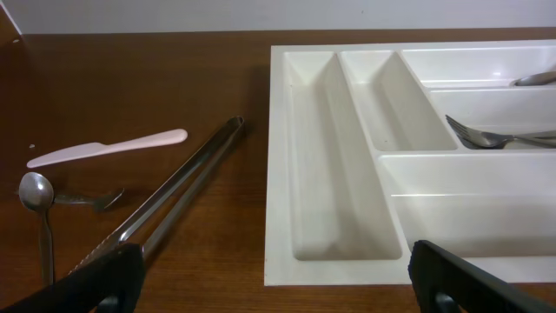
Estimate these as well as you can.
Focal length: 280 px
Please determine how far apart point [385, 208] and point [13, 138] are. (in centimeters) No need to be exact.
About 44 cm apart.
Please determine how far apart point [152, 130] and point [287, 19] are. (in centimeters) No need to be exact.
About 35 cm apart.
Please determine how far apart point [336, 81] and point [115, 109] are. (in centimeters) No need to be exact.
About 30 cm apart.
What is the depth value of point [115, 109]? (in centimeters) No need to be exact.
Around 39 cm.
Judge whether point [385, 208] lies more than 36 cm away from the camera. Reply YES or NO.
NO
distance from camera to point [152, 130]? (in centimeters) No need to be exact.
I'd say 35 cm.
